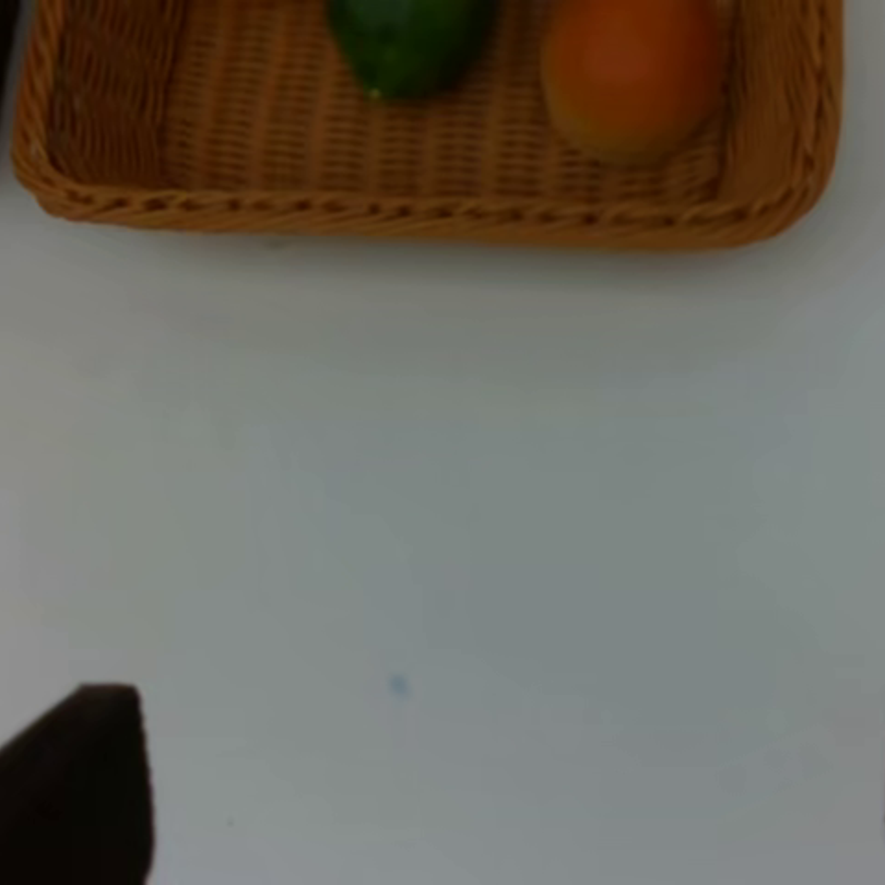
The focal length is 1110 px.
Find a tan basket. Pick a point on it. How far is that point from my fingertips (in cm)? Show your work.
Where the fingertips would meet: pixel (521, 735), depth: about 12.0 cm
Tan basket: pixel (410, 212), depth: about 38.6 cm
Forward = object depth - fingertip depth = 38.6 - 12.0 = 26.6 cm
Right of the fingertips: about -2.8 cm
Down from the fingertips: about -11.3 cm
Total distance = sqrt(forward^2 + right^2 + down^2) = sqrt(26.6^2 + (-2.8)^2 + (-11.3)^2) = 29.0 cm
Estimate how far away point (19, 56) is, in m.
0.49
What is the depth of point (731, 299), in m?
0.43
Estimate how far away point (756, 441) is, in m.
0.42
